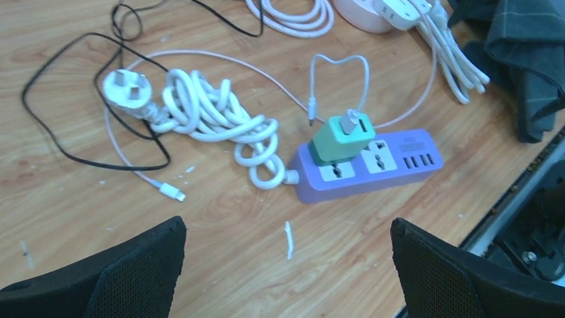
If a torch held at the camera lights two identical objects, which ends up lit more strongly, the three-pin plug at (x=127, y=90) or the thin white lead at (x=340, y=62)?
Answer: the three-pin plug
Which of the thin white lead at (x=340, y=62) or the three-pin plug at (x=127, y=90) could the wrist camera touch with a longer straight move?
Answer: the thin white lead
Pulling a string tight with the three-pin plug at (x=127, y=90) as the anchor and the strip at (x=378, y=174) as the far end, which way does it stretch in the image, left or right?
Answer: right
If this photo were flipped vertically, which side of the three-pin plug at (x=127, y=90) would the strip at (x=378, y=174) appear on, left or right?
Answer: right
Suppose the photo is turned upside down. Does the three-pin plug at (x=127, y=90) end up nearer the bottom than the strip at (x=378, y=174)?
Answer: yes
